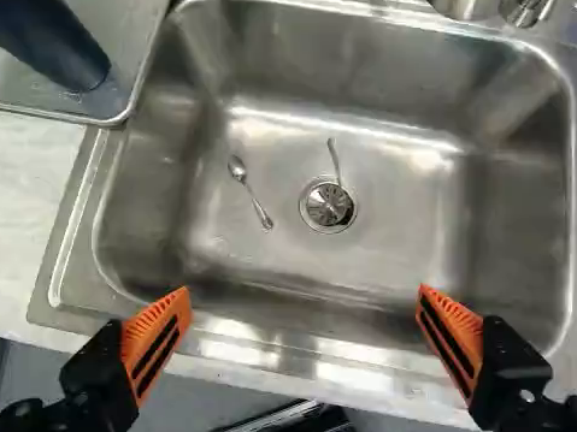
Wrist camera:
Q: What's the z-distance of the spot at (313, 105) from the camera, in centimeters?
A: 54.8
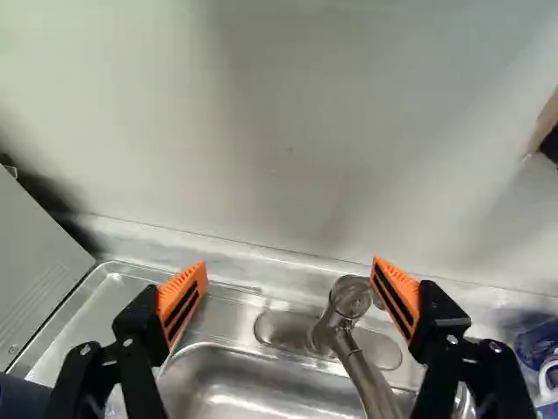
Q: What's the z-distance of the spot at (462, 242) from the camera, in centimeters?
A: 30.2
